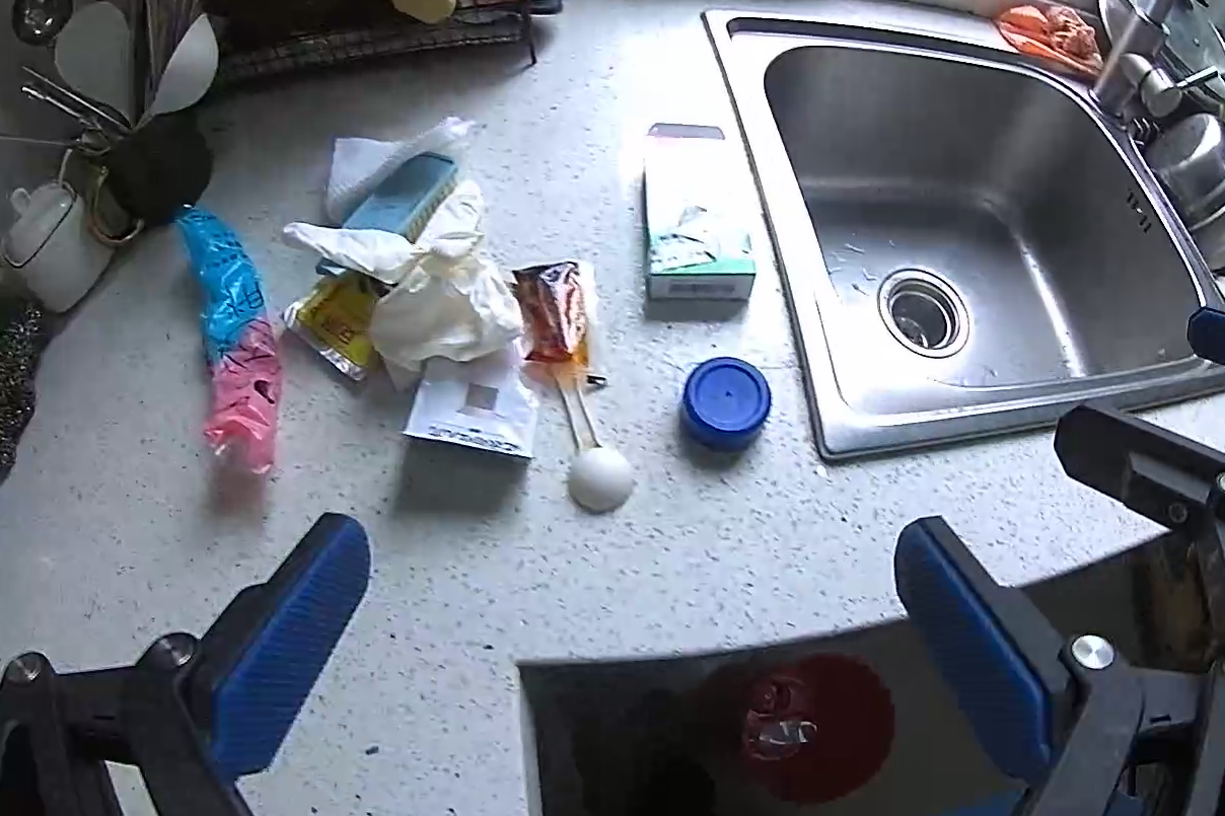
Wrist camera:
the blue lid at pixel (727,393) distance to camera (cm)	28.8
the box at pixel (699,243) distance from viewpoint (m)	0.324
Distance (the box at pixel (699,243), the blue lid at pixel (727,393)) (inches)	3.3
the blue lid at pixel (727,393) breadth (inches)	1.6
